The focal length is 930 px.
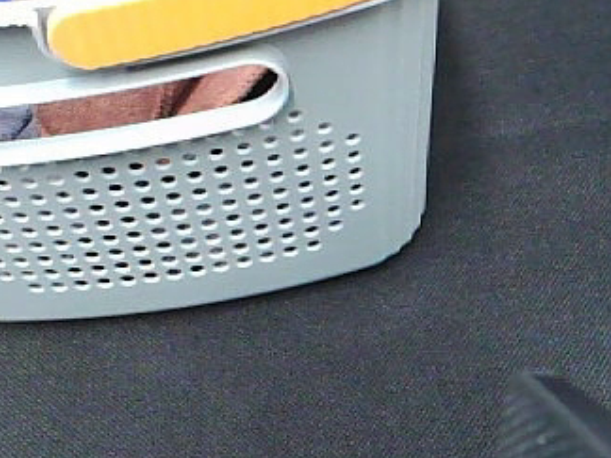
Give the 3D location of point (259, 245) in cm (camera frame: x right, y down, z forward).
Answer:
(-2.0, 0.7, 39.3)

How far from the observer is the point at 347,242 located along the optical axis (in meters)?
0.407

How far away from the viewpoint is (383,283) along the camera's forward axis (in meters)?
0.431

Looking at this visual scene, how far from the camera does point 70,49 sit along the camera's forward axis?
0.275m

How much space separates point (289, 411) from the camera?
0.396 m

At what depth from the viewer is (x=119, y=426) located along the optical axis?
398mm

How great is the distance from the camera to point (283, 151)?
1.140 feet

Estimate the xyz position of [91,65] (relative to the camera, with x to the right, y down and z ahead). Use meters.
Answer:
(-0.066, -0.050, 0.280)

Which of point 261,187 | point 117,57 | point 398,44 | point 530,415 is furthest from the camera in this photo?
point 261,187

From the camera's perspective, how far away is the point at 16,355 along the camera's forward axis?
42.4cm

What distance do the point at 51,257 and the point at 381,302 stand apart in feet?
0.486

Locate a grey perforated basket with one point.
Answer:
(181, 191)

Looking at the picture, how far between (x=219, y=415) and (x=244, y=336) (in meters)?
0.040

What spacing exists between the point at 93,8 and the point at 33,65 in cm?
3.3

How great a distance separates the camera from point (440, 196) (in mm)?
459

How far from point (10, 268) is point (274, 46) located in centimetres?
16.2

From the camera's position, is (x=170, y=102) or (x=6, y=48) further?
(x=170, y=102)

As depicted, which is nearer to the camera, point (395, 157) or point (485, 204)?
point (395, 157)
